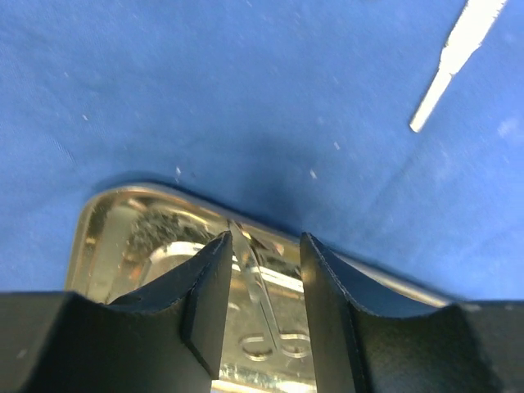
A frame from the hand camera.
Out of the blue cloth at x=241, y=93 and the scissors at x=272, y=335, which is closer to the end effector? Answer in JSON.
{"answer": "blue cloth"}
